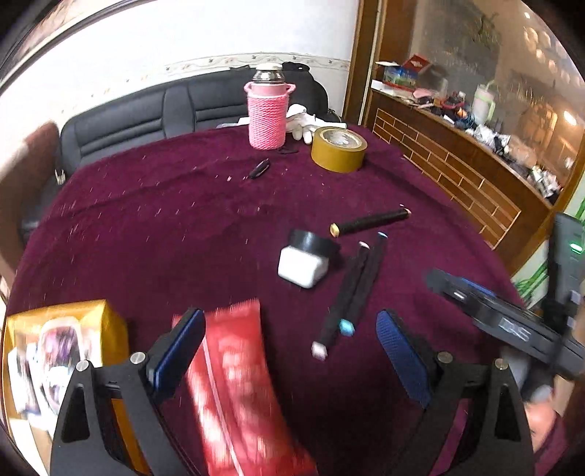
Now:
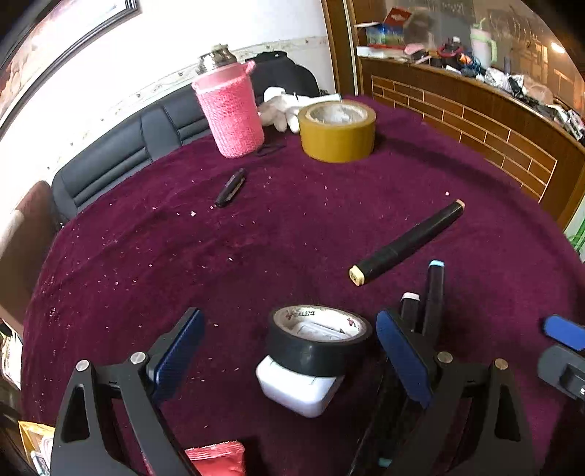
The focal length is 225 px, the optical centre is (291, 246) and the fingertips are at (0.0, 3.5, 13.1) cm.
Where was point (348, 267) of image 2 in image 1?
[330, 225]
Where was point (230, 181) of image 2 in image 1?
[259, 164]
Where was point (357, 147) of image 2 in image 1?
[349, 163]
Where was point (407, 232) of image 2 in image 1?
[368, 216]
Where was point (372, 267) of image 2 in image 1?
[344, 227]
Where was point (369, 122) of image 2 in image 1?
[361, 149]
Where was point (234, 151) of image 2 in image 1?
[262, 145]
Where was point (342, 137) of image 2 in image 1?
[340, 155]
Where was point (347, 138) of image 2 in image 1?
[343, 156]
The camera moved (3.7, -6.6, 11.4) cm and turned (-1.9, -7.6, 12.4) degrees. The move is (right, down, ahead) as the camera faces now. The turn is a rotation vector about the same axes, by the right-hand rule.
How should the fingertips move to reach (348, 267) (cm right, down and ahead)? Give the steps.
Match in image 1: (330, 225)
Lens distortion: small
With the camera's turn undone = (330, 225) rotated by (1.9, 7.6, -12.4) degrees = (355, 205)
Parallax in y = 205 − 267 = -62 px
Pixels from centre = 205 − 246 = -41 px
Depth = (focal length × move down − pixels from centre × move ahead) ÷ parallax = (225 × (-6.6) − (-41) × 11.4) ÷ (-62) = (-1485 − (-467.4)) ÷ (-62) = -1017.6 ÷ (-62) = 16.4 cm
Right of the camera = (x − centre x) × depth ÷ focal length = (348 − 291) × 16.4 ÷ 225 = 4.2 cm
Down from the camera = (y − centre y) × depth ÷ focal length = (267 − 246) × 16.4 ÷ 225 = 1.5 cm
Offset = (right, down, depth) − fingertips = (4.2, 1.5, 16.4) − (0.0, 3.5, 13.1) = (4.2, -2.0, 3.3) cm
Would closing now pinch that exact spot? no
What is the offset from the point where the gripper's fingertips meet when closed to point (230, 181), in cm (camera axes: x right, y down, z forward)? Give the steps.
Match in image 1: (259, 164)
Lens distortion: small
With the camera's turn undone = (259, 164) rotated by (1.9, 7.6, -12.4) degrees = (271, 162)
Parallax in x = 271 − 230 = 41 px
Pixels from centre = 271 − 291 = -20 px
Depth = (focal length × move right − pixels from centre × move ahead) ÷ parallax = (225 × 3.7 − (-20) × 11.4) ÷ 41 = (832.5 − (-228)) ÷ 41 = 1060.5 ÷ 41 = 25.9 cm
Right of the camera ≈ -7.4 cm
Down from the camera ≈ -7.8 cm
Offset = (right, down, depth) − fingertips = (-7.4, -7.8, 25.9) − (0.0, 3.5, 13.1) = (-7.4, -11.3, 12.8) cm
Would closing now pinch that exact spot? no
